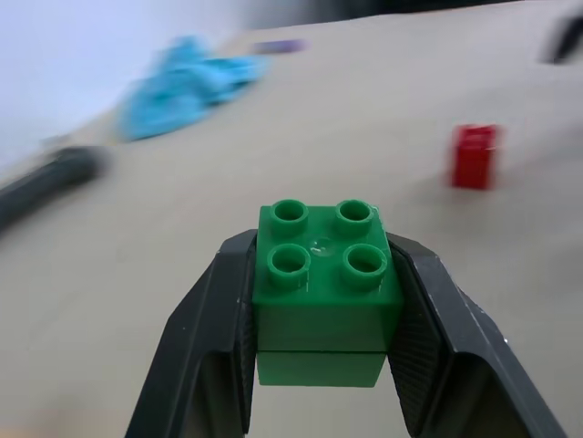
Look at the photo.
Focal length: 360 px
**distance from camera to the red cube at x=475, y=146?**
0.269 meters.

